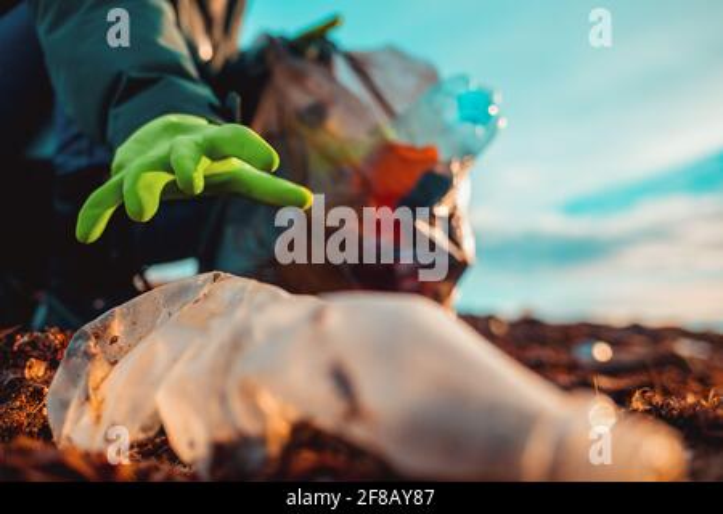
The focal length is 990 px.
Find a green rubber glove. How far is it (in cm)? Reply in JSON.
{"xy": [185, 171], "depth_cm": 69.3}
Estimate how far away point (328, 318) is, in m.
0.488
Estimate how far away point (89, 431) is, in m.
0.567
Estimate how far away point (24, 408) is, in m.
0.645
